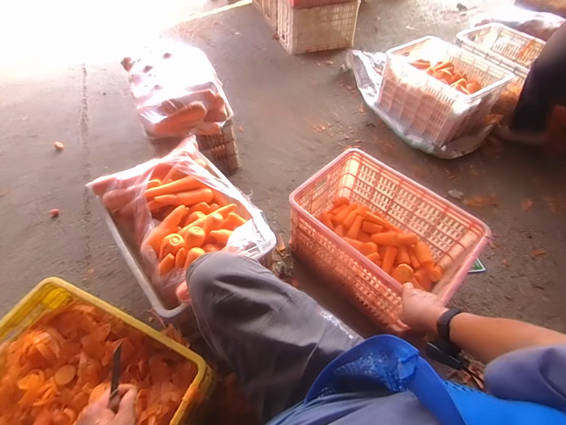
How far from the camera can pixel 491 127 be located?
1454 millimetres

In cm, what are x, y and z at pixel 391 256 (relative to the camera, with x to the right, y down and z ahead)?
(36.5, 14.9, 96.4)

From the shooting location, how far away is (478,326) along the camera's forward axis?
44.9 cm

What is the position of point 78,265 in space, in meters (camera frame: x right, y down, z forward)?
(-0.760, 0.198, 1.062)

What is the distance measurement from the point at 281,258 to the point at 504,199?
0.960 m

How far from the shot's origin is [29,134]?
57.15 inches

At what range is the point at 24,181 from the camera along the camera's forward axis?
1.266 metres

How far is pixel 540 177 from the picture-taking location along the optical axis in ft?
4.591

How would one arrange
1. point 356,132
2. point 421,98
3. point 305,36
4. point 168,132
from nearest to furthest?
1. point 168,132
2. point 421,98
3. point 356,132
4. point 305,36

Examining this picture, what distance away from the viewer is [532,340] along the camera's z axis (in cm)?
38.0

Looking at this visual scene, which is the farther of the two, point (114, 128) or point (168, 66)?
point (114, 128)

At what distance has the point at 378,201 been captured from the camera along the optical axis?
1.068m

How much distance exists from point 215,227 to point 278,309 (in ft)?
1.116

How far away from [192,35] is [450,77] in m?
1.832

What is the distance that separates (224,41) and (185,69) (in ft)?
3.999

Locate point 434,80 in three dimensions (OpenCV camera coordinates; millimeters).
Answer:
(682, -592, 1284)

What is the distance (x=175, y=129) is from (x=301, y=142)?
669 millimetres

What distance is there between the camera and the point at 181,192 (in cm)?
83.3

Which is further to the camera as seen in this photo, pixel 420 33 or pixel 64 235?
pixel 420 33

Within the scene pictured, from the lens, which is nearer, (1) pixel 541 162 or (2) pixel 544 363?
(2) pixel 544 363

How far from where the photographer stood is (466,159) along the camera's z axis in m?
1.372

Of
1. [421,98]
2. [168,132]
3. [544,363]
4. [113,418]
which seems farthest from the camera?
[421,98]

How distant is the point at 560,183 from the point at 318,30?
5.405 ft
